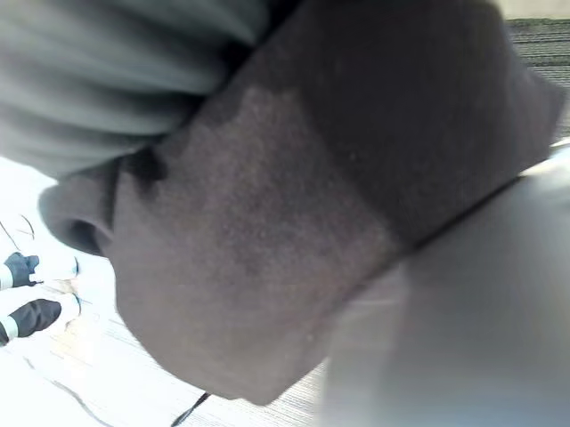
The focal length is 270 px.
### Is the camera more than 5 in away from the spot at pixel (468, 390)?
Nope.

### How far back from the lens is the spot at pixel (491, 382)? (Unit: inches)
~2.1 in.

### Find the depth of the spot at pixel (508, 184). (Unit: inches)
~3.3 in.

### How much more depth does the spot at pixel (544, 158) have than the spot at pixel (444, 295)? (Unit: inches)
~1.3 in.

